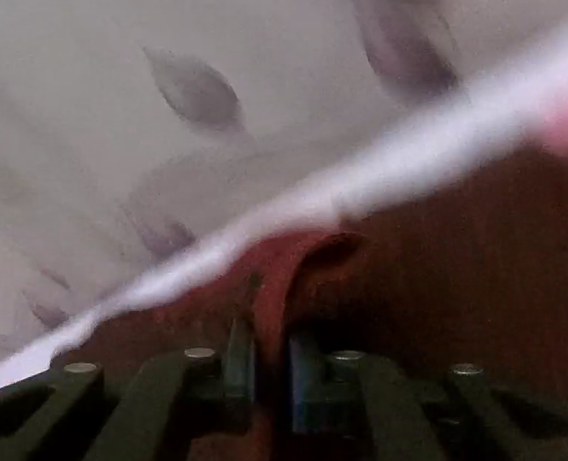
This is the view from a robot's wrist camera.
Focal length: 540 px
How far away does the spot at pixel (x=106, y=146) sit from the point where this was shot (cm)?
around 46.9 cm

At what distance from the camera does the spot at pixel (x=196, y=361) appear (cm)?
around 9.9 cm

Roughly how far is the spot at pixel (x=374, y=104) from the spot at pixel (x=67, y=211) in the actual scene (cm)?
around 31.5 cm

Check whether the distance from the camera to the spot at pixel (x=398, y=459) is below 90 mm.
yes

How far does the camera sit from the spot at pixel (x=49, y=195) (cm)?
around 50.7 cm

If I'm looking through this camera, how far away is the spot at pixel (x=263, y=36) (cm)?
around 38.7 cm

